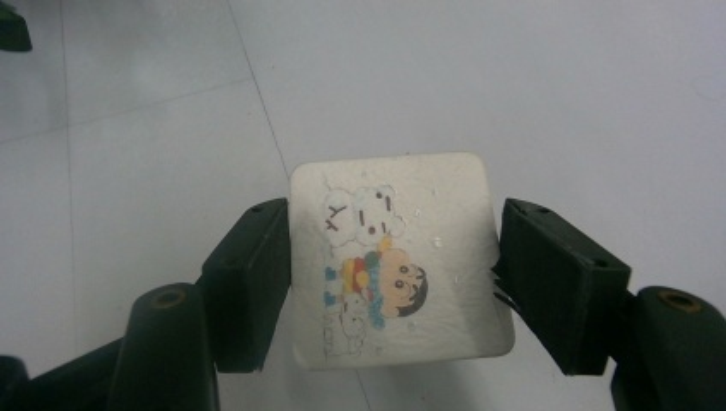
Before the grasp: does the cartoon tile seen at (394, 228) fit within a 0.1 metres grip aperture? Yes or no?
=> yes
Tell me the distance from the viewpoint to the cartoon tile seen at (394, 228).
=> 0.087 metres
